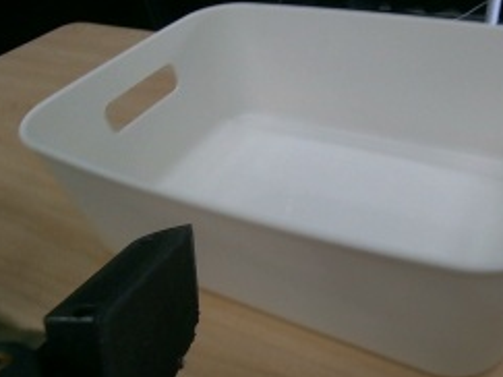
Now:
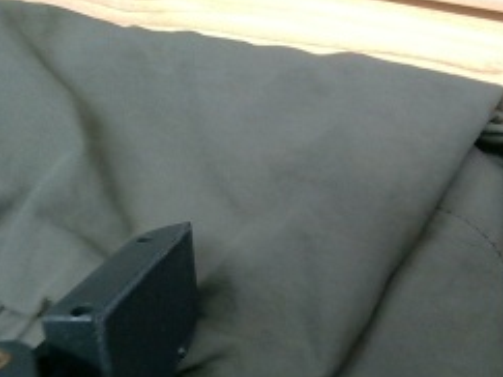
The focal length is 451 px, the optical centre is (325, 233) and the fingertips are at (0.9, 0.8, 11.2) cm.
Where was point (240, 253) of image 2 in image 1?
out of view
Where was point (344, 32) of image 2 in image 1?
[242, 347]
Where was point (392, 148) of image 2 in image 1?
out of view
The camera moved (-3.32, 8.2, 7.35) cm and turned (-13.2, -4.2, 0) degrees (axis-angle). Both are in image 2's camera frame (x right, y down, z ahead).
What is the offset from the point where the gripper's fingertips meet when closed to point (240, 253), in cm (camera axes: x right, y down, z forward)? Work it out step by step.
Same point in image 1: out of view, so can't triangulate
Estimated depth ≈ 10.1 cm
Right of the camera = (x − centre x) × depth / focal length = (240 − 325) × 10.1 / 451 = -1.9 cm
Down from the camera = (y − centre y) × depth / focal length = (253 − 233) × 10.1 / 451 = 0.4 cm
Offset = (right, down, depth) − fingertips = (-1.9, 0.4, 10.1) − (0.9, 0.8, 11.2) = (-2.8, -0.4, -1.1) cm
If I closed now, would that point be between the fingertips? maybe
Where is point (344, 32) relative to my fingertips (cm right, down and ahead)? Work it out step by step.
Same point in image 1: (242, 347)
Lens distortion: small
Without the rotation = (242, 347) rotated by (13.2, 4.2, 0) degrees = (278, 240)
Parallax in y = 240 − 32 = 208 px
Pixels from centre = 240 − 233 = 7 px
Depth = (focal length × move down − pixels from centre × move ahead) / parallax = (451 × 8.2 − 7 × 7.35) / 208 = (3698.2 − 51.45) / 208 = 3646.75 / 208 = 17.5 cm
Right of the camera = (x − centre x) × depth / focal length = (344 − 325) × 17.5 / 451 = 0.7 cm
Down from the camera = (y − centre y) × depth / focal length = (32 − 233) × 17.5 / 451 = -7.8 cm
Offset = (right, down, depth) − fingertips = (0.7, -7.8, 17.5) − (0.9, 0.8, 11.2) = (-0.2, -8.6, 6.3) cm
If I closed now, would that point be between the fingertips? no
